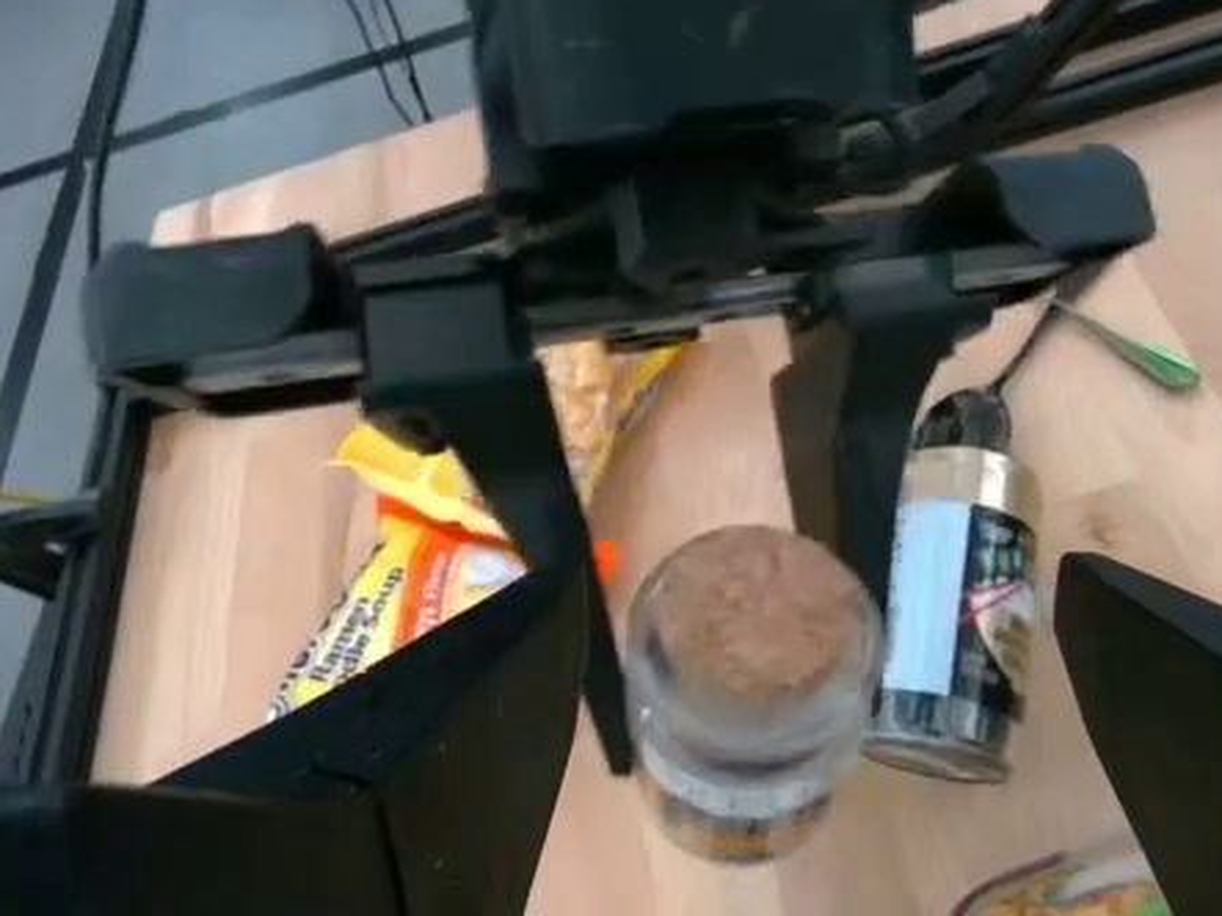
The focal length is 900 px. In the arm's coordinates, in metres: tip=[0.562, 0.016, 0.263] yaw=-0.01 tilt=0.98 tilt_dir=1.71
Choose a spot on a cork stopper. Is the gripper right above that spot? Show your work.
Cork stopper: pixel (759, 602)
Going straight down, the gripper lands at: (839, 654)
Error right in the image ≈ -0.011 m
Error up in the image ≈ 0.008 m
Image right, in the arm's axes = (cos(yaw), sin(yaw)) = (cos(-0.01), sin(-0.01)) = (1.000, -0.010)
Image up, in the arm's axes = (-sin(yaw), cos(yaw)) = (0.010, 1.000)
Move = error right * image right + error up * image up = -0.011 * (1.000, -0.010) + 0.008 * (0.010, 1.000) = (-0.011, 0.008) m
New position = tip + move = (0.562, 0.016) + (-0.011, 0.008) = (0.551, 0.024) m
Distance to move = sqrt((-0.011)^2 + 0.008^2) = 0.014 m
Lined up (within 0.02 m)? 0.014 < 0.02, so yes
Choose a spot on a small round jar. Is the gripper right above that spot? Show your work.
Small round jar: pixel (754, 658)
Going straight down, the gripper lands at: (839, 654)
Error right in the image ≈ -0.012 m
Error up in the image ≈ -0.001 m
Image right, in the arm's axes = (cos(yaw), sin(yaw)) = (cos(-0.01), sin(-0.01)) = (1.000, -0.010)
Image up, in the arm's axes = (-sin(yaw), cos(yaw)) = (0.010, 1.000)
Move = error right * image right + error up * image up = -0.012 * (1.000, -0.010) + (-0.001) * (0.010, 1.000) = (-0.012, -0.001) m
New position = tip + move = (0.562, 0.016) + (-0.012, -0.001) = (0.550, 0.015) m
Distance to move = sqrt((-0.012)^2 + (-0.001)^2) = 0.012 m
Lined up (within 0.02 m)? 0.012 < 0.02, so yes
